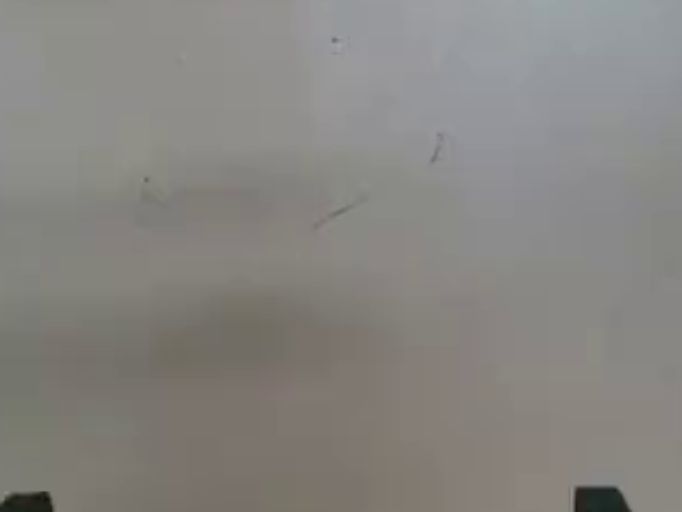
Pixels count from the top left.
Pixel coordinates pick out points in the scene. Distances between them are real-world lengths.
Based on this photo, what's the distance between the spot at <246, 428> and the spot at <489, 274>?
7.8 inches

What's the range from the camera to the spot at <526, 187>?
22.9 inches

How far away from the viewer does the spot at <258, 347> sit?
24.0 inches

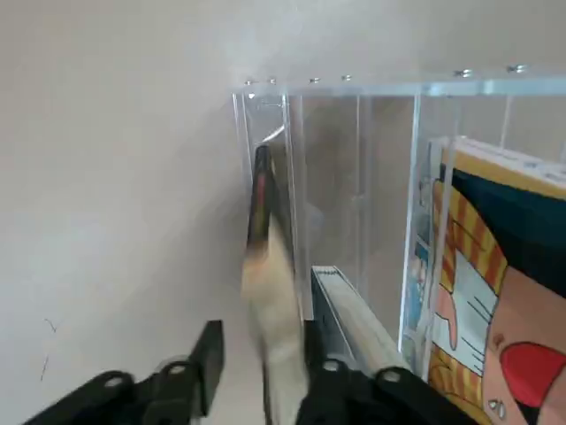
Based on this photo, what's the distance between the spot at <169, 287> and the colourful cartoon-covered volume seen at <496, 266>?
13.4 inches

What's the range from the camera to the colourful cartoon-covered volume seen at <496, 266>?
4.5 inches

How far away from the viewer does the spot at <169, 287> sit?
15.1 inches

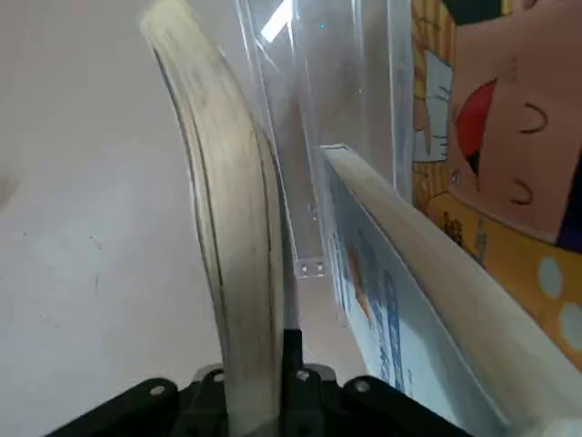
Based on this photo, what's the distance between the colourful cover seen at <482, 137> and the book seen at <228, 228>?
3.5 inches

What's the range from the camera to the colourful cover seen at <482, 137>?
4.6 inches

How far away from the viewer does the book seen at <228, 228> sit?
3.6 inches

